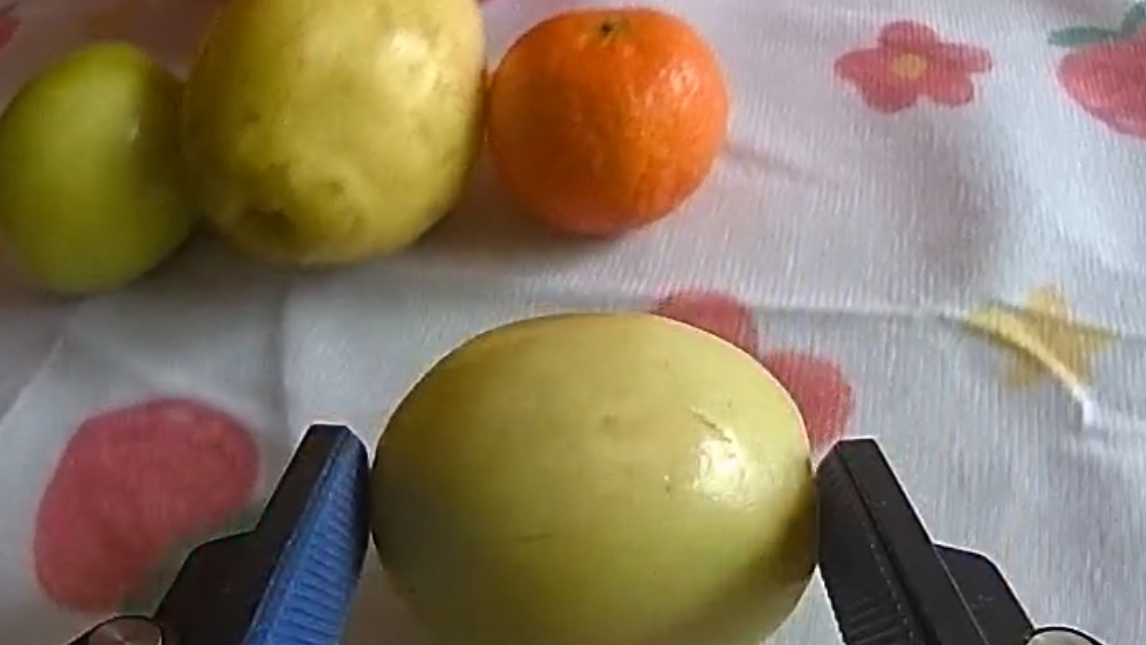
In 'the small orange at (612, 101) is ___ the camera than the yellow-green fruit at (594, 495)', which phrase, closer to or farther from, would make the sentence wrong? -> closer to
Taking image rows numbered from the bottom, is the row of the yellow-green fruit at (594, 495) minus the row of the small orange at (612, 101) negative or positive? -> negative
To make the small orange at (612, 101) as far from the camera as the yellow-green fruit at (594, 495), which way would the small orange at (612, 101) need to move, away from the camera or toward the camera? -> toward the camera
